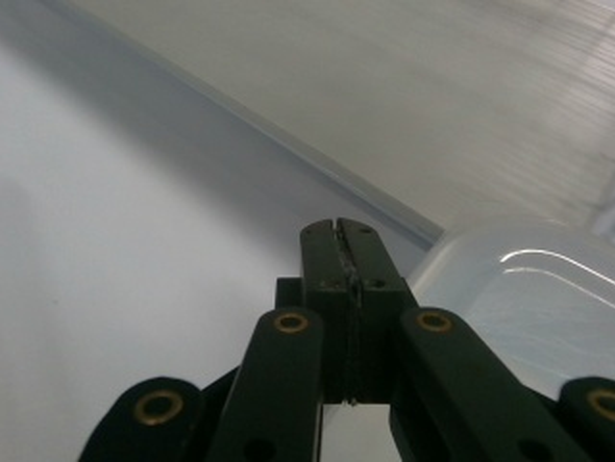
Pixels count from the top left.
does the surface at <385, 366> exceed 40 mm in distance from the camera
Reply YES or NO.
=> YES
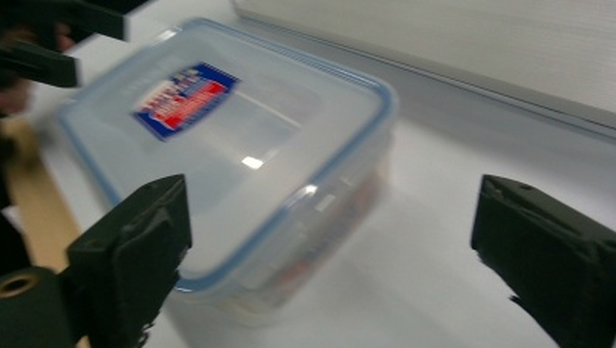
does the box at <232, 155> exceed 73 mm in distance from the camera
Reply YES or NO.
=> YES
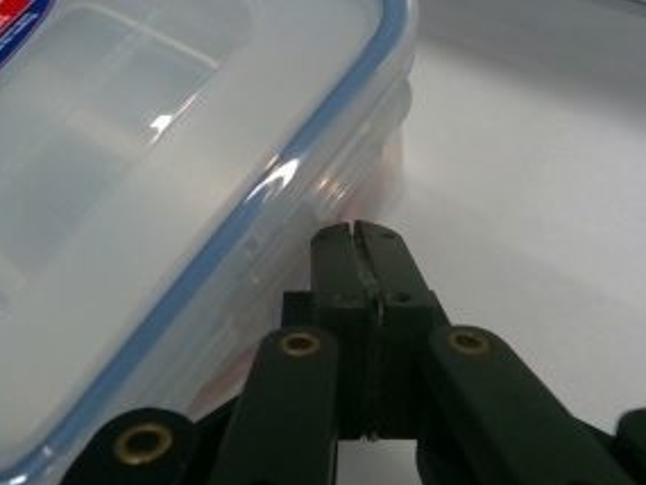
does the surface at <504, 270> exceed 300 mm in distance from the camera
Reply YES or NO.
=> NO
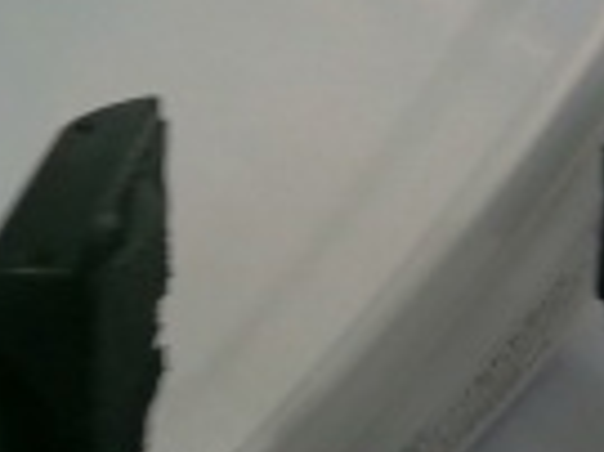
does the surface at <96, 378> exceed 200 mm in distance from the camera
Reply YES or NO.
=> NO
